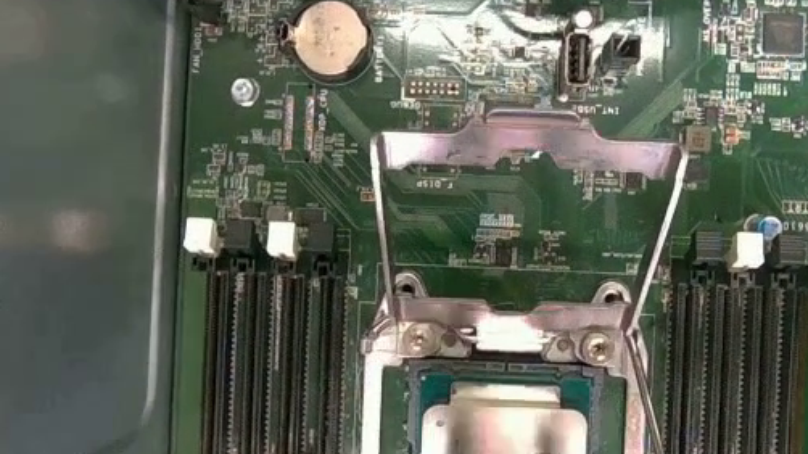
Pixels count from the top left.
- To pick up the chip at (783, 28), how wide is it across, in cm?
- Best guess: 1.1 cm.
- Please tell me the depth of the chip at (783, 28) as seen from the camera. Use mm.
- It's 172 mm away.
